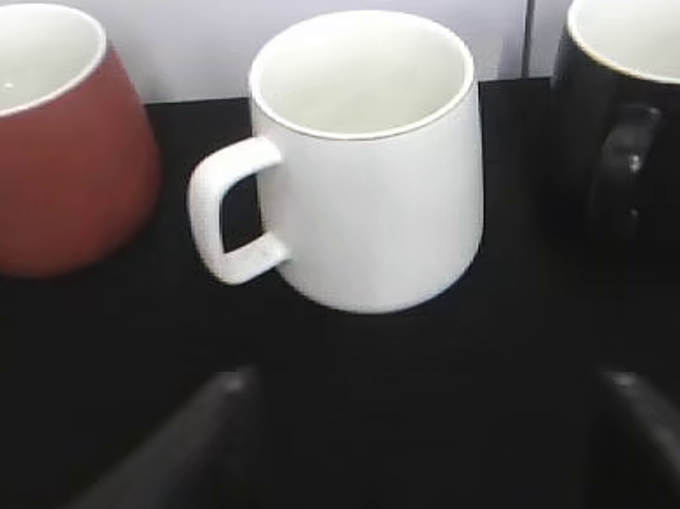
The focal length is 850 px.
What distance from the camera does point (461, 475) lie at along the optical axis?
319mm

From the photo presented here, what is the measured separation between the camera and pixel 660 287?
0.380m

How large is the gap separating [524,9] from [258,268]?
0.206 meters

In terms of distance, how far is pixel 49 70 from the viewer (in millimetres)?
416

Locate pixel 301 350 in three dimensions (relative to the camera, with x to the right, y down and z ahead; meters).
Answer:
(-0.016, 0.040, 0.362)

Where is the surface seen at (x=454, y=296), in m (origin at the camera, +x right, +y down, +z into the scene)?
(0.051, 0.019, 0.380)

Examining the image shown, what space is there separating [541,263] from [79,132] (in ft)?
0.688

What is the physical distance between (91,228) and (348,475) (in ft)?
0.525

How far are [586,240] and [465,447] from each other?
12.7 centimetres

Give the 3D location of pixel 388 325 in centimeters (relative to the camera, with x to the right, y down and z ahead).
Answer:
(2.1, 3.1, 36.9)

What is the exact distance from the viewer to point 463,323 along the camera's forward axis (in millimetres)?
368

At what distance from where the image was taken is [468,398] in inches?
13.44

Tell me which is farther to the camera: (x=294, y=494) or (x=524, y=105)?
(x=524, y=105)

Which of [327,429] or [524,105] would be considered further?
[524,105]

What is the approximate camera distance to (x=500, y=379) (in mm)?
348

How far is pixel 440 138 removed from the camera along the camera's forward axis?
12.74 inches

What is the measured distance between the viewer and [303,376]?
353 millimetres

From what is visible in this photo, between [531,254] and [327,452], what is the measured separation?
5.44 inches

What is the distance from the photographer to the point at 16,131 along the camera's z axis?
34.4 centimetres

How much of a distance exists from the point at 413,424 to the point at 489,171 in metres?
0.159
